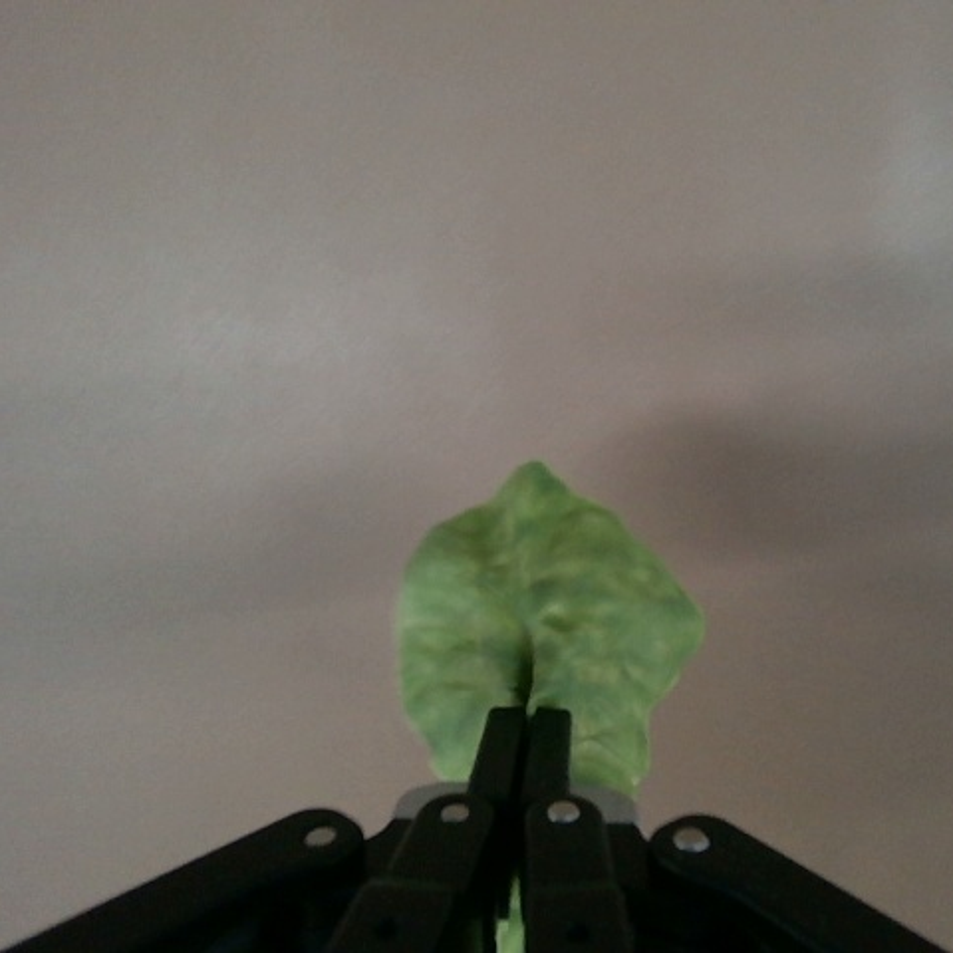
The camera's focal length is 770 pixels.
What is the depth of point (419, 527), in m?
0.379
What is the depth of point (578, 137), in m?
0.342
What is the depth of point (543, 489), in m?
0.208
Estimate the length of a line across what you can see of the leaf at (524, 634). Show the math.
Actual span: about 7.2 cm
Opposite edges: (401, 583), (665, 693)
Span in pixels = sqrt((665 - 401)^2 + (693 - 583)^2) = 286 px
